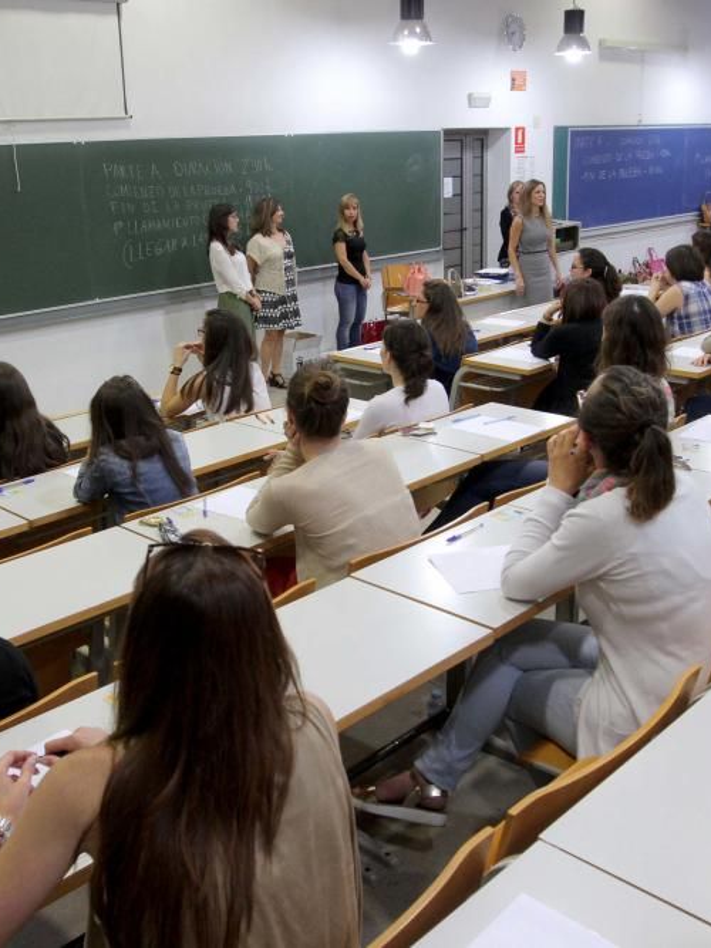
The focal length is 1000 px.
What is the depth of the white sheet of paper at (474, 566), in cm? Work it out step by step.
Edges: (429, 561), (505, 559)
Actual size ≈ 22.1 cm
Apparent size = √((505 - 429)² + (561 - 559)²) = 76 px
Distance = focal length · actual size / apparent size = 1000 · 22.1 / 76 = 290.8 cm
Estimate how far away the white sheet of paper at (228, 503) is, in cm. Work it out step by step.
Edges: (204, 501), (251, 501)
Actual size ≈ 17.1 cm
Apparent size = 251 - 204 = 47 px
Distance = focal length · actual size / apparent size = 1000 · 17.1 / 47 = 363.8 cm
